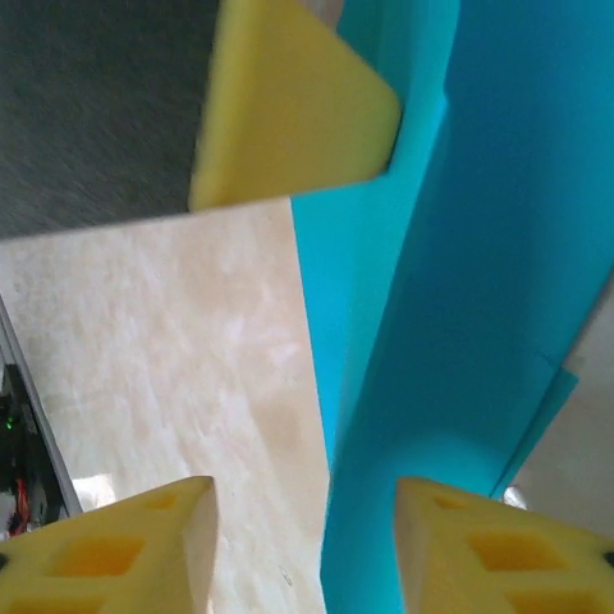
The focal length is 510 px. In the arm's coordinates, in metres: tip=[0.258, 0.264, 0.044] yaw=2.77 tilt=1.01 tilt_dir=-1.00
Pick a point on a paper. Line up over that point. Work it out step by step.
Paper: pixel (507, 192)
Where the gripper would land: (394, 480)
Offset right in the picture ≈ 0.027 m
Offset up in the picture ≈ 0.057 m
Picture right, in the arm's axes = (cos(yaw), sin(yaw)) = (cos(2.77), sin(2.77)) = (-0.932, 0.363)
Picture up, in the arm's axes = (-sin(yaw), cos(yaw)) = (-0.363, -0.932)
Move = offset right × picture right + offset up × picture up = 0.027 × (-0.932, 0.363) + 0.057 × (-0.363, -0.932) = (-0.046, -0.043) m
Target = tip + move = (0.258, 0.264) + (-0.046, -0.043) = (0.212, 0.221) m
Length of the move = √((-0.046)² + (-0.043)²) = 0.063 m
Lined up already (within 0.02 m)? 0.063 ≥ 0.02, so no
